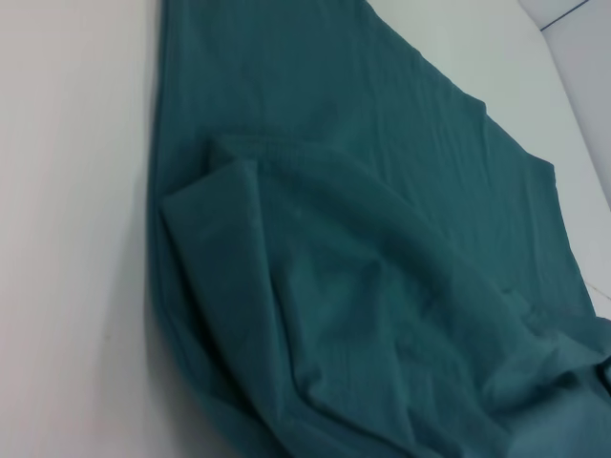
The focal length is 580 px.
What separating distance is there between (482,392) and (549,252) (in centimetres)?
25.6

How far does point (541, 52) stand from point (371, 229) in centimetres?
78.1

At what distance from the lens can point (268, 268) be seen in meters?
0.258

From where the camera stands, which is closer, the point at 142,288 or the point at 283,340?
the point at 142,288

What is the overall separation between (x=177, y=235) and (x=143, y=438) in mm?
76

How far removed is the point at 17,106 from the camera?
0.204 meters

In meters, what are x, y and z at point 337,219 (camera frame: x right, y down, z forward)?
(0.021, -0.007, 0.319)

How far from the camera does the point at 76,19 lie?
24.2 centimetres

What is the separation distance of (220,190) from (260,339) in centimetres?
6.7

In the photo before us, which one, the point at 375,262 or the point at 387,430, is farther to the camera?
the point at 375,262

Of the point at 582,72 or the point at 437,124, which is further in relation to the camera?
the point at 582,72

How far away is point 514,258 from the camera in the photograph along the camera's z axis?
492 mm

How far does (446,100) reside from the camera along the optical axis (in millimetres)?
524

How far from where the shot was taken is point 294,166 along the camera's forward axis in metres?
0.306

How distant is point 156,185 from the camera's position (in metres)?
0.232

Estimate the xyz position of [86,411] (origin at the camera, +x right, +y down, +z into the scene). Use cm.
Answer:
(-6.5, 5.4, 17.9)

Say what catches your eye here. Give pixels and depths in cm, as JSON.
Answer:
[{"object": "shirt", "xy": [362, 286], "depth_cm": 31.1}]

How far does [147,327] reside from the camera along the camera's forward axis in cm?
20.6
